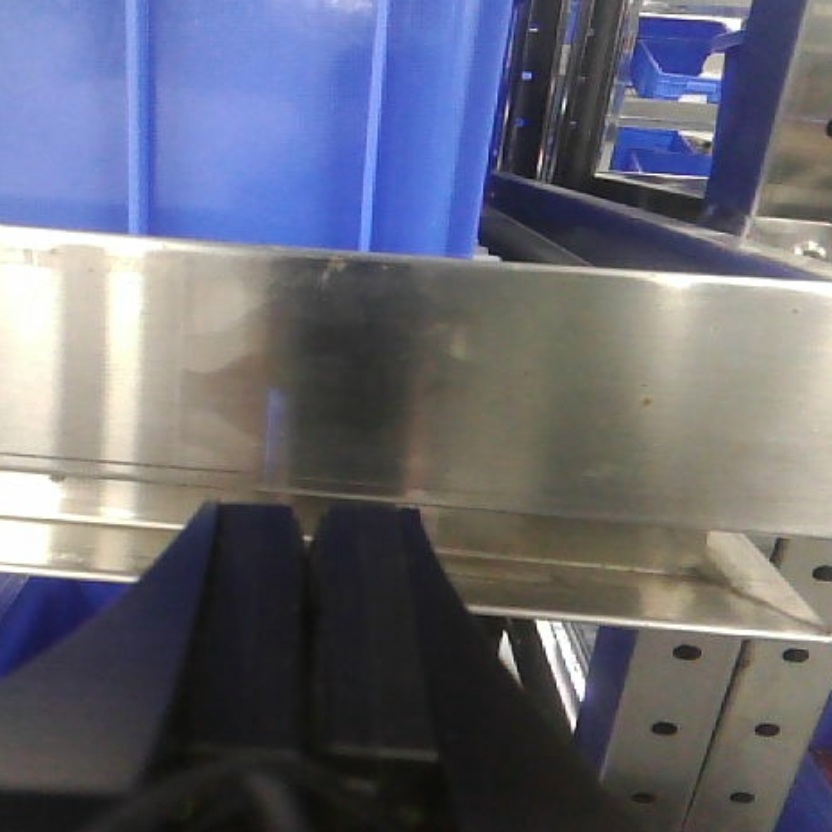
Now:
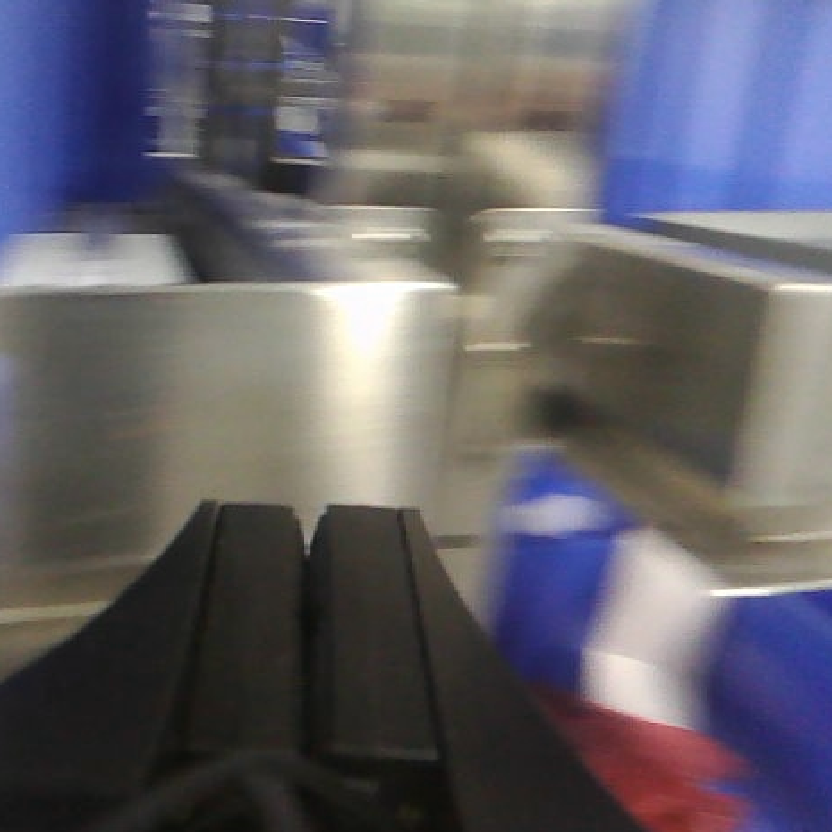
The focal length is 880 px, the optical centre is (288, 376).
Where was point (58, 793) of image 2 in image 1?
on the gripper
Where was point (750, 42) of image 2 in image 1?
out of view
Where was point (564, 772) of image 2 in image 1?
on the gripper
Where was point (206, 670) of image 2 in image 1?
on the gripper
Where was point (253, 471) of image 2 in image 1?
[702, 456]
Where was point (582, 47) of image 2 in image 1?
out of view
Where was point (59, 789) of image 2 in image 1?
on the gripper
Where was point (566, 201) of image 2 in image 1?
out of view
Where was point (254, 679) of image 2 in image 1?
on the gripper
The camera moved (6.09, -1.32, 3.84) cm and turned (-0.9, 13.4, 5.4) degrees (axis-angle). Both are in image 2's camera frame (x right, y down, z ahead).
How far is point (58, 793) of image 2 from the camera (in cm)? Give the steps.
Match in image 1: it moves with the camera, so can't triangulate
Estimated depth ~ 5.9 cm
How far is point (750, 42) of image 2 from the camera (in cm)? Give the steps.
Match in image 1: out of view, so can't triangulate
Estimated depth ~ 48.9 cm
